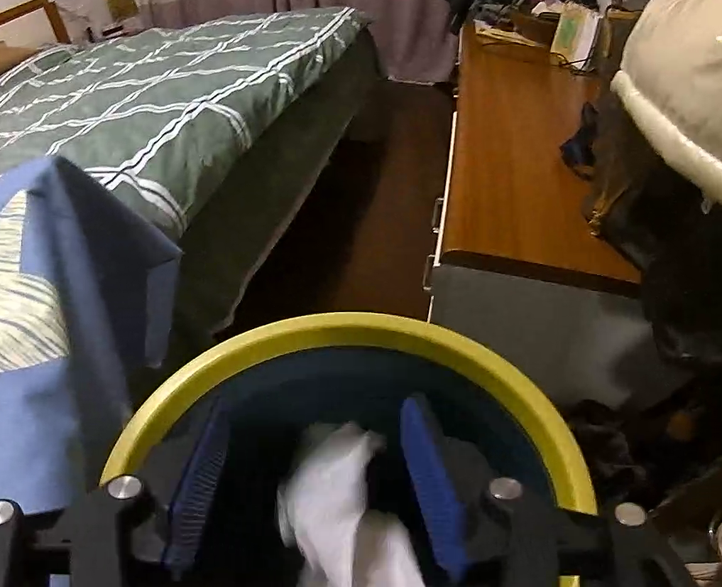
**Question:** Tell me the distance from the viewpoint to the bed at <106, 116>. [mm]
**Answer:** I'd say 870 mm.

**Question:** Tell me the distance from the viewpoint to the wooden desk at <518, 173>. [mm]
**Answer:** I'd say 607 mm.

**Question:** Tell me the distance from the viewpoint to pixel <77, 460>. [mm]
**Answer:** I'd say 148 mm.

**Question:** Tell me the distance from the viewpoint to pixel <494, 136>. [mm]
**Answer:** I'd say 703 mm.

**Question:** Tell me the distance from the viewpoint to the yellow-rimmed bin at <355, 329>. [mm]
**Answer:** I'd say 239 mm.

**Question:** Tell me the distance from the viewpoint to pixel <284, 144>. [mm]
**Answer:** I'd say 1042 mm.

